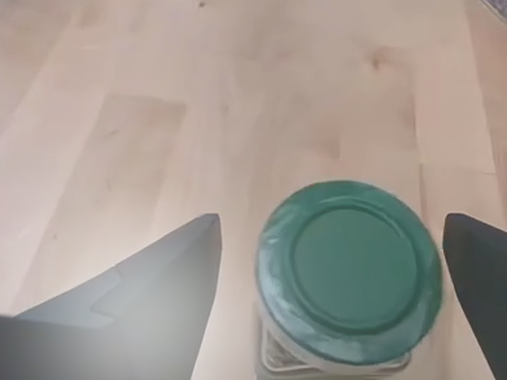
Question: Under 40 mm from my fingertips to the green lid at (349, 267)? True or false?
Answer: True.

